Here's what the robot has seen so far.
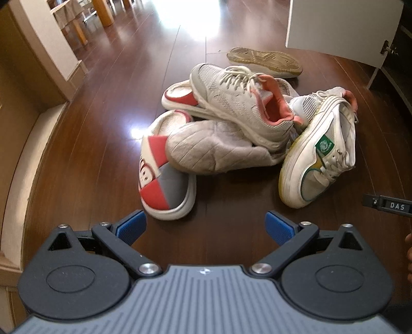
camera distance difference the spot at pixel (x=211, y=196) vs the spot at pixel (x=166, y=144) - 7.1 centimeters
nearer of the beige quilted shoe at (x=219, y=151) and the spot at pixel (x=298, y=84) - the beige quilted shoe at (x=219, y=151)
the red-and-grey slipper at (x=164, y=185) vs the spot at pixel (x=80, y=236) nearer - the spot at pixel (x=80, y=236)
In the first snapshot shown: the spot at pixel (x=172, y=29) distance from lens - 80.7 centimeters
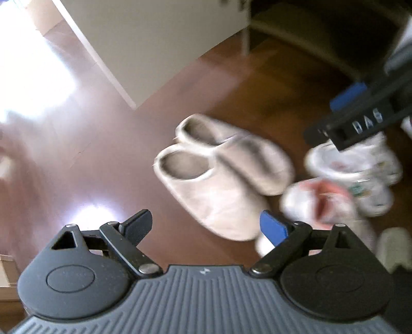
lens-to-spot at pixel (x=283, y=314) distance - 3.9 centimeters
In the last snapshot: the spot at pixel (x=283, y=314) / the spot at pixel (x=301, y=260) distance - 2.7 centimeters
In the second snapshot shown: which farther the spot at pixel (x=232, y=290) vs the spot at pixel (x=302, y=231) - the spot at pixel (x=302, y=231)
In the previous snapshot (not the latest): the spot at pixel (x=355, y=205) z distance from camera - 34.7 centimeters
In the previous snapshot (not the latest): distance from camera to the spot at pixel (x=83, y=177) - 44.3 centimeters
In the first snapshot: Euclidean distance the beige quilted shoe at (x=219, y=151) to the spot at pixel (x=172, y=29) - 88.7 centimeters
